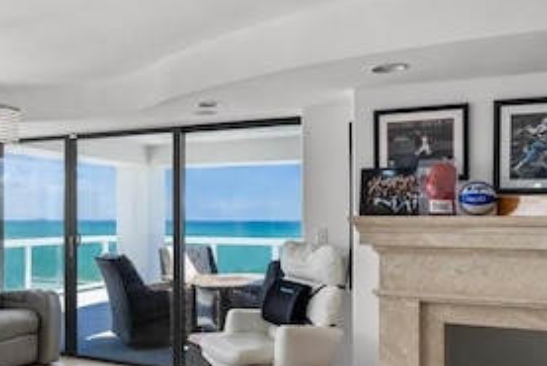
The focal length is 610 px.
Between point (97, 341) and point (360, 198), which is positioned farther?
point (97, 341)

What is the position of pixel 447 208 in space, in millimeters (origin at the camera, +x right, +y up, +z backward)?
(898, -145, -3529)

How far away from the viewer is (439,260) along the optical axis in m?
3.48

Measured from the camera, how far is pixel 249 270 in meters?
5.33

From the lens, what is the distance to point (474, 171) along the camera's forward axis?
3.74 m

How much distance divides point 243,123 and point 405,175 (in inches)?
70.9

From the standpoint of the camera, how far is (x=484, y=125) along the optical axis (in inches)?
148

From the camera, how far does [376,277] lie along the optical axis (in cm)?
401

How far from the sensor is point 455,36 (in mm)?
2988

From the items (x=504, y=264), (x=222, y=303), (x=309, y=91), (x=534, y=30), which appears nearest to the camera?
(x=534, y=30)

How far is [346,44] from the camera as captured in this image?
3.21m

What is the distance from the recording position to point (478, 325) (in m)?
3.50

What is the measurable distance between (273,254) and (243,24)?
89.7 inches

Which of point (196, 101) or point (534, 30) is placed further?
point (196, 101)

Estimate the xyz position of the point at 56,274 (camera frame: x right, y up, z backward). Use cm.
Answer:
(-219, -92, -585)

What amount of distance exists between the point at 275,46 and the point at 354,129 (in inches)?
32.6

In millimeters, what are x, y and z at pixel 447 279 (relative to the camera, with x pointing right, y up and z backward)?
(888, -520, -3465)

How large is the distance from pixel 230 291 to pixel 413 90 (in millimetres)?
2286

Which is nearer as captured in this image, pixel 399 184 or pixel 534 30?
pixel 534 30

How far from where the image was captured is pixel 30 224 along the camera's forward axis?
6.00m

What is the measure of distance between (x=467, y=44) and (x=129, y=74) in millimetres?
2540

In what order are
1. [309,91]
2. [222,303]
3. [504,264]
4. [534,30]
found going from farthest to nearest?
[222,303], [309,91], [504,264], [534,30]

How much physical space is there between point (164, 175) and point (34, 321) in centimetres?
175
